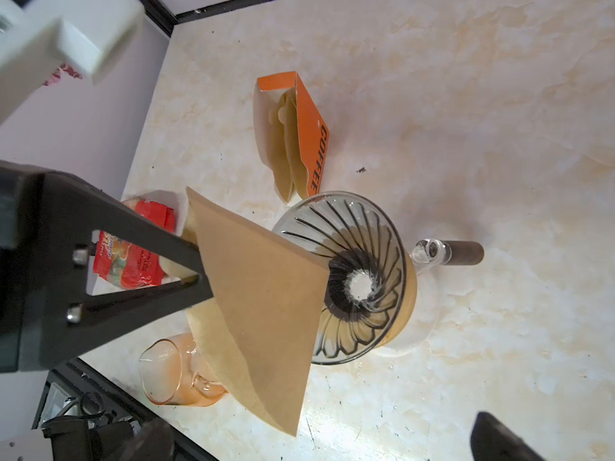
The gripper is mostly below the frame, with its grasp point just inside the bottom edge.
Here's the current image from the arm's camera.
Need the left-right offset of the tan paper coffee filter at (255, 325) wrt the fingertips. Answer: It comes to 3.3 cm left.
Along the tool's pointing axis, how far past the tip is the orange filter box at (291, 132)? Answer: About 33.1 cm.
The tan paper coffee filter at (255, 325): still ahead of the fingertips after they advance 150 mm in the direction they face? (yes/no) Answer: no
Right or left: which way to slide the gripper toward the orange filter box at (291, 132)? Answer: My answer: left.
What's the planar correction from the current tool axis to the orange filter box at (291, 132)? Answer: Shift 3.0 cm left and 4.8 cm up.
